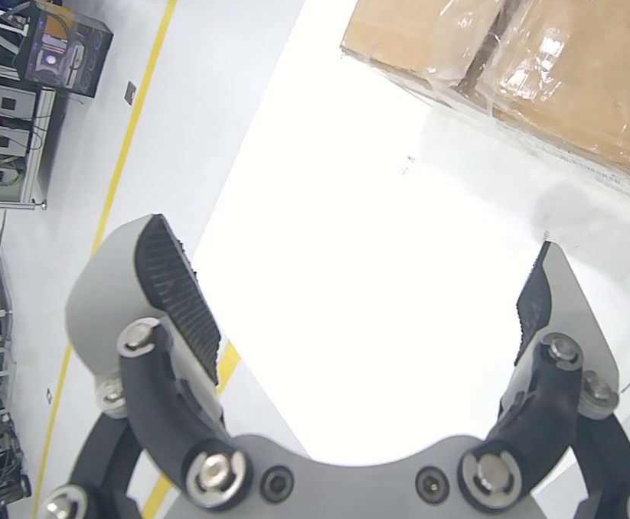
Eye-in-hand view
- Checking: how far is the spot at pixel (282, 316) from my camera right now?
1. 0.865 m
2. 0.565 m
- 2
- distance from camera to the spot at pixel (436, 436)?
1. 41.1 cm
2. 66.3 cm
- 1
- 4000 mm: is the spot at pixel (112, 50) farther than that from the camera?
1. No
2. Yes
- 1
